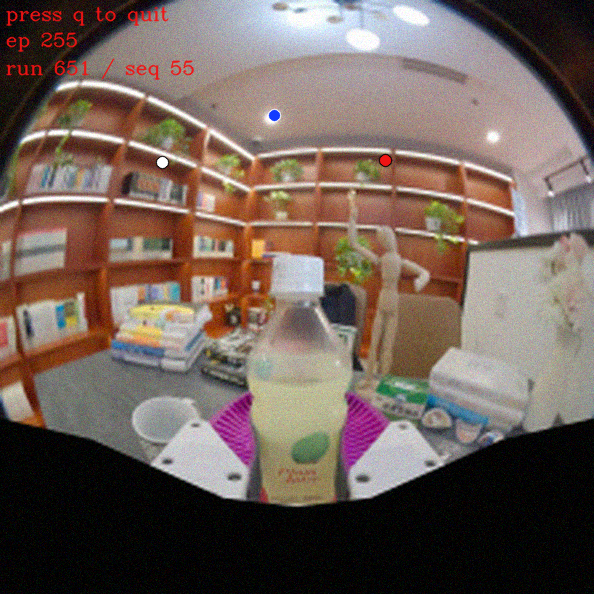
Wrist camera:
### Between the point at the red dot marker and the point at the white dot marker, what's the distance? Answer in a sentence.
The direct distance between the point at the red dot marker and the point at the white dot marker works out to 2.22m.

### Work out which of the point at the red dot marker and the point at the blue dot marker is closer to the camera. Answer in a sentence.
Of the point at the red dot marker and the point at the blue dot marker, the shallower in depth is the point at the blue dot marker.

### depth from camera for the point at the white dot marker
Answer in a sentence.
The image puts the point at the white dot marker at a depth of 1.52m.

